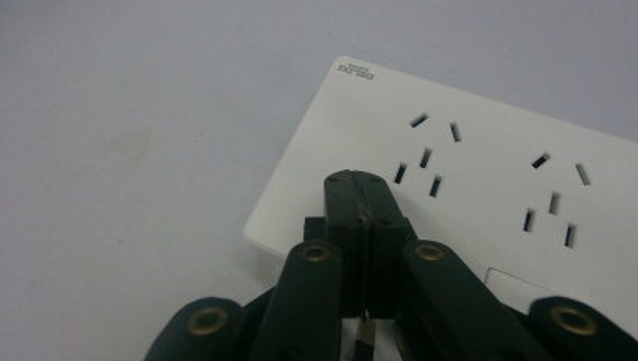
Estimate the distance between the camera and the power strip at (490, 157). Measure in millimetres. Digits only. Answer: 119
I want to know how far point (467, 175) is from the camera. Measure in millimetres. Digits only. Answer: 117
Could you figure out which of point (464, 114) and point (612, 106) is farther away? Answer: point (612, 106)
Quick one: depth of point (601, 78), in millimetres? Digits only. Answer: 157
